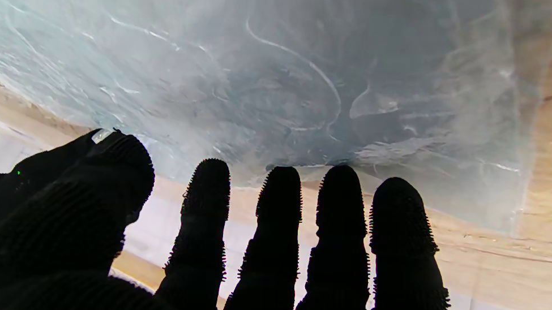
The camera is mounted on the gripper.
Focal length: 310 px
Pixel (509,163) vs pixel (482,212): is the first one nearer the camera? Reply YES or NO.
YES
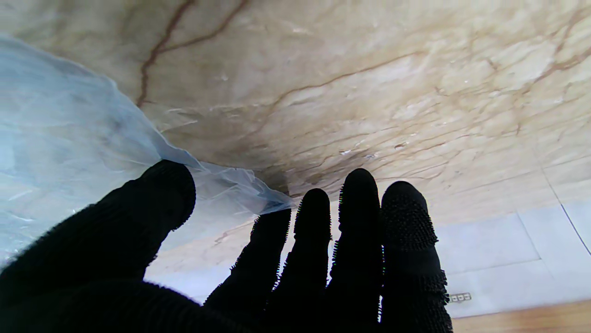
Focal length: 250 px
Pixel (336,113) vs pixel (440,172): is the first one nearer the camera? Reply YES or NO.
YES
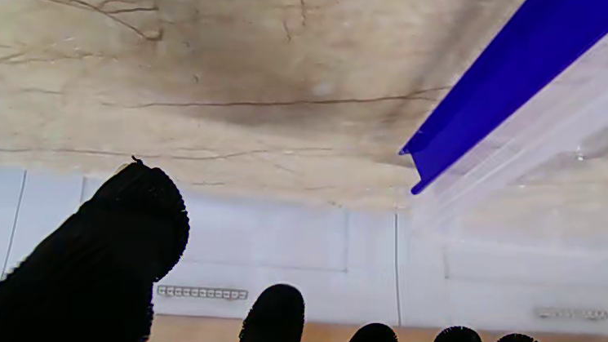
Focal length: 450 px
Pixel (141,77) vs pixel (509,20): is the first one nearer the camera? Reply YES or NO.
NO
